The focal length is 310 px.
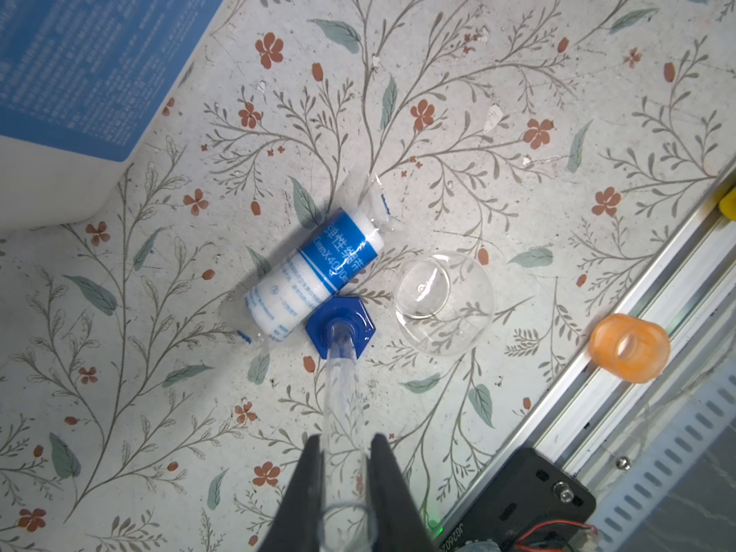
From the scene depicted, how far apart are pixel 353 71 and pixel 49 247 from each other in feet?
0.689

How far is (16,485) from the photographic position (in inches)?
7.60

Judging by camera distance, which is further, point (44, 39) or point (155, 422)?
point (155, 422)

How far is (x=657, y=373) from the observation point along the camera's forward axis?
0.218 meters

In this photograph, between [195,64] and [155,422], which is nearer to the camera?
[195,64]

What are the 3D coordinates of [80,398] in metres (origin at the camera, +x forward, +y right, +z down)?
(0.190, -0.191, 0.076)

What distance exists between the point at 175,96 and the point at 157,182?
0.048m

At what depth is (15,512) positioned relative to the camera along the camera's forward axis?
0.196m

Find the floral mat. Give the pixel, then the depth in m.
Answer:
(525,191), 0.208 m

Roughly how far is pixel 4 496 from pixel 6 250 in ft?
0.523

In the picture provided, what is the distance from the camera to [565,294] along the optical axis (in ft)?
0.727

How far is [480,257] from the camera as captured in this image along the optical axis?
0.210 metres

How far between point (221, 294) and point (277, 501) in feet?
0.478

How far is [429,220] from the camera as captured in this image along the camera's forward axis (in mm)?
202

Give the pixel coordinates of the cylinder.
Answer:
(341, 382)

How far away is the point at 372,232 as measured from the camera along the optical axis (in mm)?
170

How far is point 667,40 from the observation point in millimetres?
204

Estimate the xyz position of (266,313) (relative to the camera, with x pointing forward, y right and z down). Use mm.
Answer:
(166, -56, 19)
